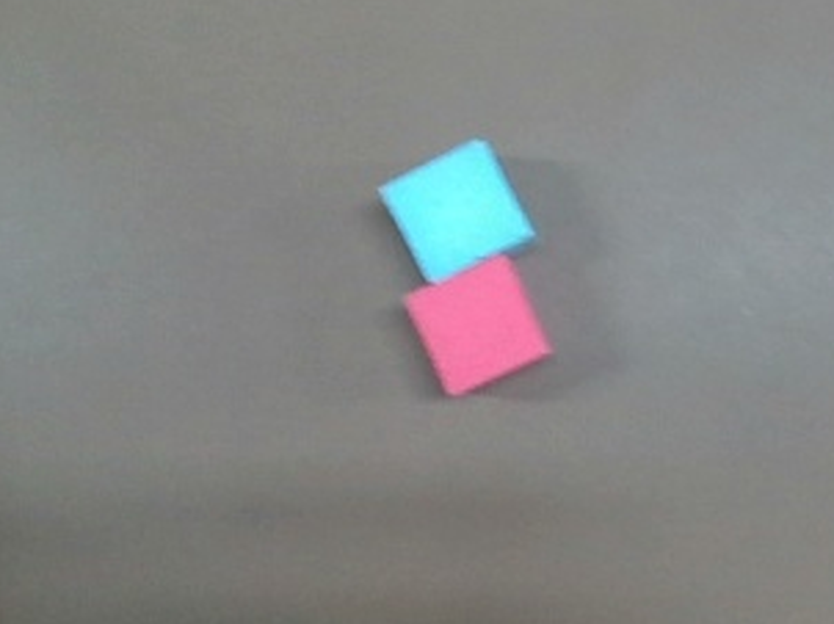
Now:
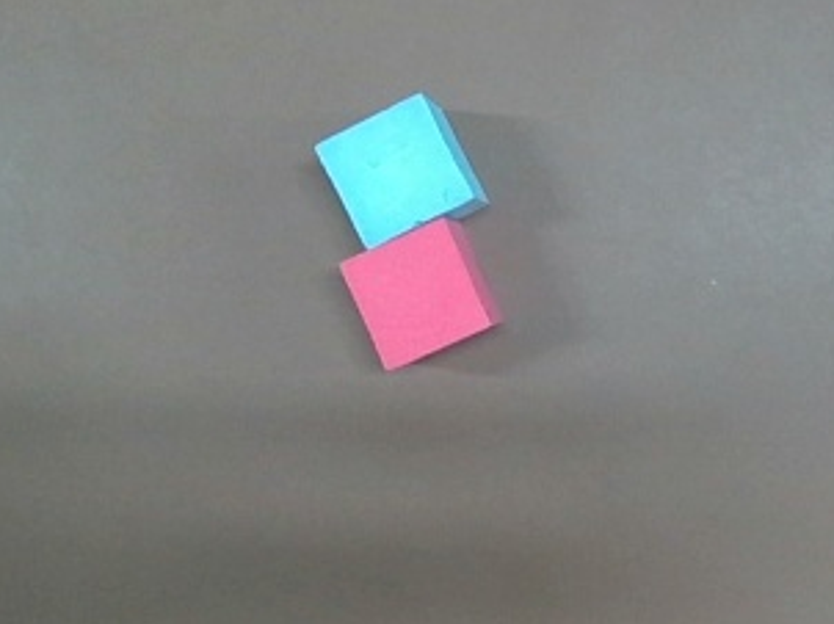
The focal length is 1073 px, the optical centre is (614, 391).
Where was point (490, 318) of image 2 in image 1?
[542, 347]
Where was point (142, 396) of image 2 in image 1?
[206, 429]
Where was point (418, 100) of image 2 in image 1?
[476, 146]
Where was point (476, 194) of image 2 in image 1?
[528, 232]
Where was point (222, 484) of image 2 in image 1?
[283, 512]
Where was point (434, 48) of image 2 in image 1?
[484, 100]
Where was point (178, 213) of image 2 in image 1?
[242, 256]
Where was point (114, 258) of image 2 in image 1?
[180, 299]
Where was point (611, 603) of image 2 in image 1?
[657, 616]
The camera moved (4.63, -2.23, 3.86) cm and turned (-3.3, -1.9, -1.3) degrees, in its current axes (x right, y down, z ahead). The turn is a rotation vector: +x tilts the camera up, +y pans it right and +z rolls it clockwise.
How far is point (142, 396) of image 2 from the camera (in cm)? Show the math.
Match in image 1: (206, 429)
Lens distortion: small
With the camera's turn undone = (206, 429) rotated by (3.3, 1.9, 1.3) degrees = (246, 358)
Disparity in x = 246 - 142 = 104 px
Pixels from centre = 246 - 614 = -368 px
Depth = (focal length × move right - pixels from centre × move ahead) / disparity = (1073 × 4.63 - (-368) × 3.86) / 104 = (4967.99 - (-1420.48)) / 104 = 6388.47 / 104 = 61.4 cm
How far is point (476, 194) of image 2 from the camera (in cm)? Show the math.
Match in image 1: (528, 232)
Lens distortion: small
With the camera's turn undone = (528, 232) rotated by (3.3, 1.9, 1.3) degrees = (567, 167)
Disparity in x = 567 - 476 = 91 px
Pixels from centre = 567 - 614 = -47 px
Depth = (focal length × move right - pixels from centre × move ahead) / disparity = (1073 × 4.63 - (-47) × 3.86) / 91 = (4967.99 - (-181.42)) / 91 = 5149.41 / 91 = 56.6 cm
